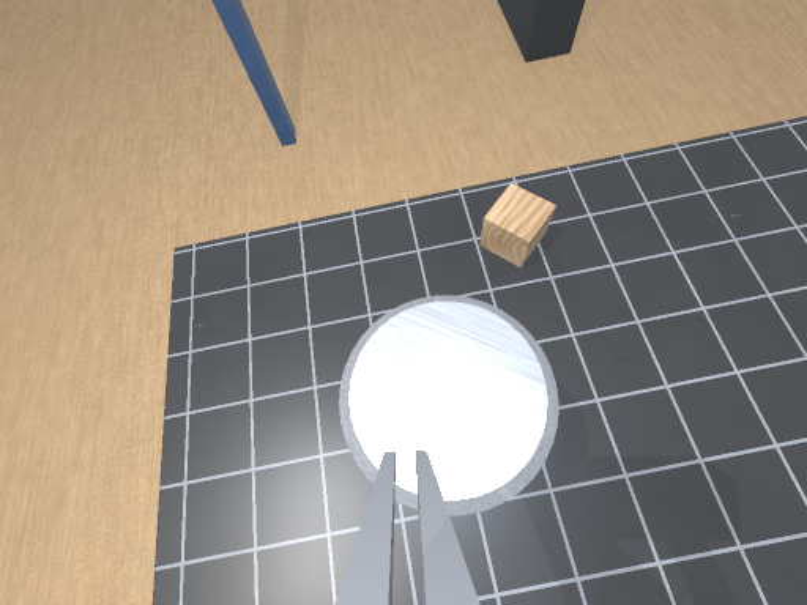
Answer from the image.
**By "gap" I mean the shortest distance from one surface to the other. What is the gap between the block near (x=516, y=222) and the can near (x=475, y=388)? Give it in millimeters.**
Around 84 millimetres.

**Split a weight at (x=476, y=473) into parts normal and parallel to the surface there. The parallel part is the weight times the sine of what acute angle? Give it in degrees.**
Around 0 degrees.

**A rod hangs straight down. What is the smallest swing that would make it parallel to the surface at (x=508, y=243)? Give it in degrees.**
Around 0 degrees.

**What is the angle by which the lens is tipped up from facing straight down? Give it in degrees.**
Around 24 degrees.

